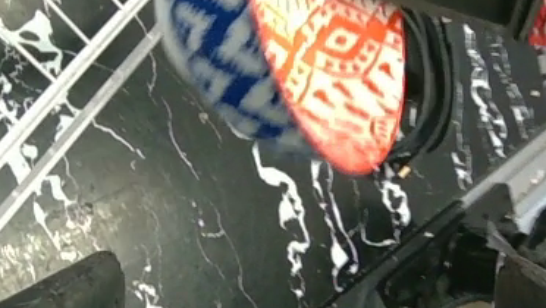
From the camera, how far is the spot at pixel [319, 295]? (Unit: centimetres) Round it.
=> It's roughly 46 centimetres from the lens.
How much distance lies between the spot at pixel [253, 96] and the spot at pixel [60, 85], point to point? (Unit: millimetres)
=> About 207 millimetres apart.
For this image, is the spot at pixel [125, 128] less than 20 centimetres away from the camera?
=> No
